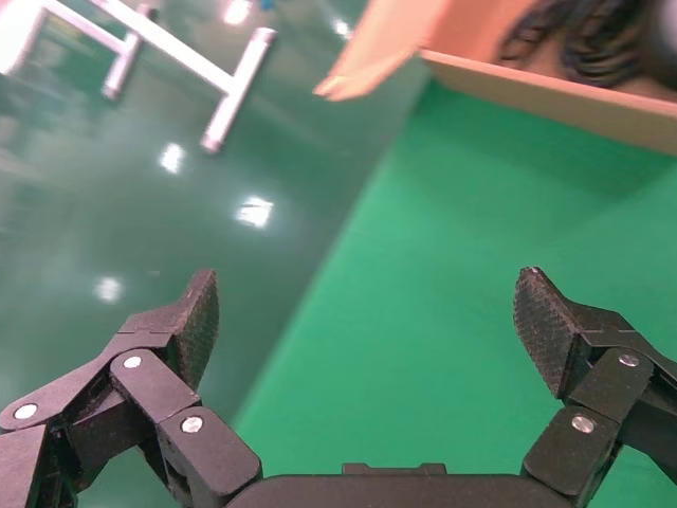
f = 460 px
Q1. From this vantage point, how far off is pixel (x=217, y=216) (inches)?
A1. Somewhere near 59.9 inches.

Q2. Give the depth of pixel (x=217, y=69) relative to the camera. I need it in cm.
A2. Somewhere near 165.8 centimetres.

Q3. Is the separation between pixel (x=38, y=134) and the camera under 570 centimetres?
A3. Yep

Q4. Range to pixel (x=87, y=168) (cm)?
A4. The camera is 202.3 centimetres from pixel (x=87, y=168).

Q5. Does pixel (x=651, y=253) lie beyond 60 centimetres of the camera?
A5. Nope

